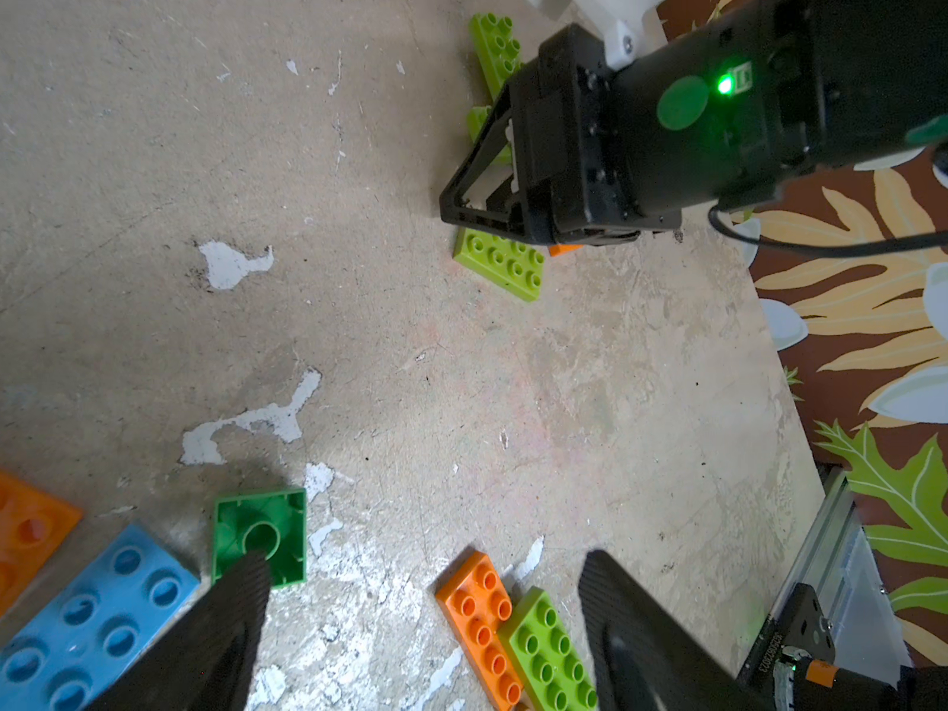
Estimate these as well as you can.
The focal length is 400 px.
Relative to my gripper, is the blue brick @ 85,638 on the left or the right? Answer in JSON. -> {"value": "left"}
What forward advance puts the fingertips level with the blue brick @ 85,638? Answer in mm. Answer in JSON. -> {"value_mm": 12}
